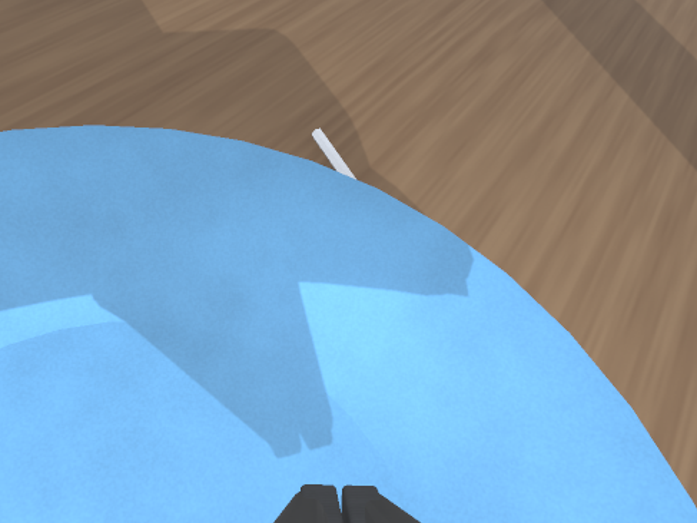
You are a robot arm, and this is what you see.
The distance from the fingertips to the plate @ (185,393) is 4.3 centimeters.
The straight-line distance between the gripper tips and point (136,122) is 13.9 centimeters.
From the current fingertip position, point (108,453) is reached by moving 4.9 centimeters to the left, 0.7 centimeters up and 0.9 centimeters forward.
